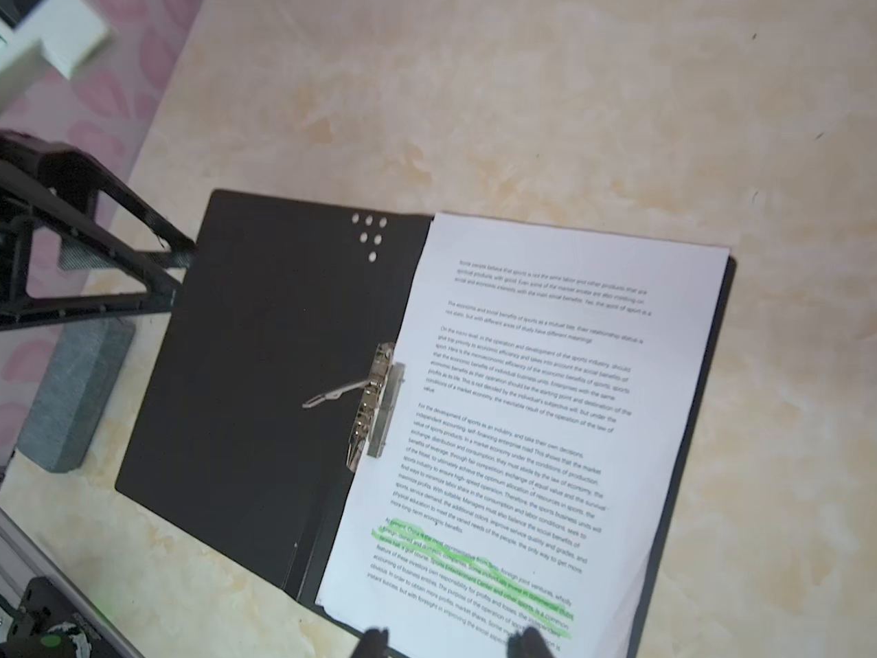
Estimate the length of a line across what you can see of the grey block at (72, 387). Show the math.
Physical span ≈ 7.1 cm
Edges: (43, 375), (108, 402)
Span in the image = √((108 - 43)² + (402 - 375)²) = 70 px
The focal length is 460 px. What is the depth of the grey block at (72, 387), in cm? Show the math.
Depth = focal length · physical span / span in the image = 460 · 7.1 / 70 = 46.7 cm
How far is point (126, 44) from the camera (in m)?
0.580
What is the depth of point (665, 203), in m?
0.312
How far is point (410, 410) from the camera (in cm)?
35.1
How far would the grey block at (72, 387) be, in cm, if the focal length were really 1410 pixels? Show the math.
Depth = focal length · physical span / span in the image = 1410 · 7.1 / 70 = 143.0 cm
